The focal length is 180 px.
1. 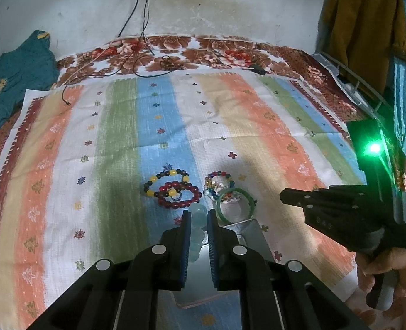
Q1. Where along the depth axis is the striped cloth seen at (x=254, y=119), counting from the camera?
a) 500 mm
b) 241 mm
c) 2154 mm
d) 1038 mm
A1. a)

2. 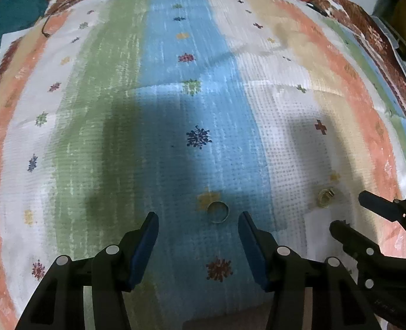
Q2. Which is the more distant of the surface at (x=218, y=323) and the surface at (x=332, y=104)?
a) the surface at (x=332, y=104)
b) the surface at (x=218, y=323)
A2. a)

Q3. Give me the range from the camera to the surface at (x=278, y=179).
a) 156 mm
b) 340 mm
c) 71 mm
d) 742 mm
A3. a)

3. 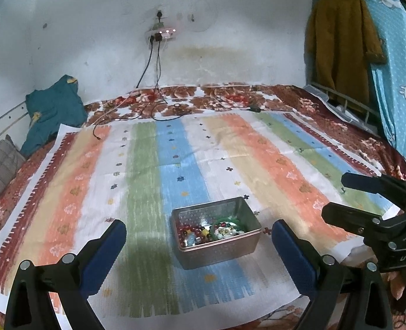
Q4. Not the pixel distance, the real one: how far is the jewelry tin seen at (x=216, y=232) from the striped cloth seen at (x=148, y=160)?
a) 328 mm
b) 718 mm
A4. a)

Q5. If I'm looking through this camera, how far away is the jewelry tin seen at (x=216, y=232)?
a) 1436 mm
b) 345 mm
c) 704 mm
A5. b)

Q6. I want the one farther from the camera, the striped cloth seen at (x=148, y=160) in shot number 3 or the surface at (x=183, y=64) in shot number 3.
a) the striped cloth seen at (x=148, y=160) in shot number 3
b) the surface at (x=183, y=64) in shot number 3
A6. b)

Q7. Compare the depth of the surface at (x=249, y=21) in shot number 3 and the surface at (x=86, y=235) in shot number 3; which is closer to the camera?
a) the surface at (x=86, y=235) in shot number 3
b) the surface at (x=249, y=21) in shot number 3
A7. a)

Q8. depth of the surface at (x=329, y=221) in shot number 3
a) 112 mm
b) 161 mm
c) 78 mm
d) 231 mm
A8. a)

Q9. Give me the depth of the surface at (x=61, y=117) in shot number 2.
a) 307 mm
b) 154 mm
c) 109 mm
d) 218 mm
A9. b)

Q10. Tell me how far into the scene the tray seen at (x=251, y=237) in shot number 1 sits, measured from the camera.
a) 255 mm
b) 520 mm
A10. a)

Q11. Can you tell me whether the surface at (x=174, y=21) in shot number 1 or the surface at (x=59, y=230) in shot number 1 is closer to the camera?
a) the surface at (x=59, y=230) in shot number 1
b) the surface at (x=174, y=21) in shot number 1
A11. a)

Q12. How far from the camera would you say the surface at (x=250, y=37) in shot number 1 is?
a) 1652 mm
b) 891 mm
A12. b)

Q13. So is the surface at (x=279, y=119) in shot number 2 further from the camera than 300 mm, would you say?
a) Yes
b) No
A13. b)

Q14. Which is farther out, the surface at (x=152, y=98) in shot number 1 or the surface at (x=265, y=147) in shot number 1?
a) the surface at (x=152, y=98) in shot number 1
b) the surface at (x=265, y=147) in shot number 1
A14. a)

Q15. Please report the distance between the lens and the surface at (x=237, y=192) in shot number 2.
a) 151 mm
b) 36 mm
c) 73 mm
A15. a)

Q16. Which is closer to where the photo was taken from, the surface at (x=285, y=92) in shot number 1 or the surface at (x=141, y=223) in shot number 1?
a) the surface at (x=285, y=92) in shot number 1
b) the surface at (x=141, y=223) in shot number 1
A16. b)

